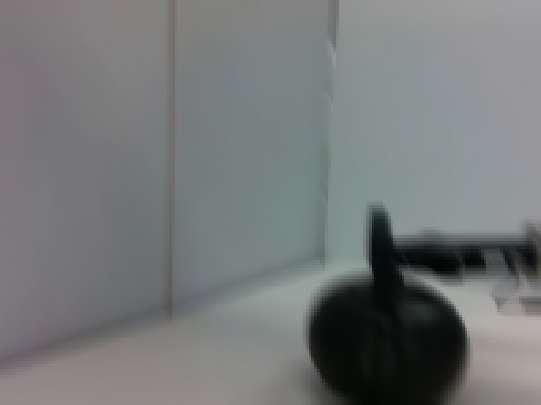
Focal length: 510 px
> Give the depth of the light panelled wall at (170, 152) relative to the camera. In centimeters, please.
61.6 cm
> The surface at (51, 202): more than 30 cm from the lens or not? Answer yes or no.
yes
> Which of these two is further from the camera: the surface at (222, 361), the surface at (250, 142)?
the surface at (250, 142)
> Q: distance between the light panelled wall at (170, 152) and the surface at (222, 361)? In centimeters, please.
25.5 cm
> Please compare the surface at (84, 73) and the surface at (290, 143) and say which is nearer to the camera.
the surface at (84, 73)
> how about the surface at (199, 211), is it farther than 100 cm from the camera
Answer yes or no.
no
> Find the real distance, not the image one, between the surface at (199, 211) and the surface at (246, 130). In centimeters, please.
14.5 cm
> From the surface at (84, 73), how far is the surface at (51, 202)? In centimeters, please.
13.1 cm
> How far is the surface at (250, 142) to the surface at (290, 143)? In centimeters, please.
11.1 cm
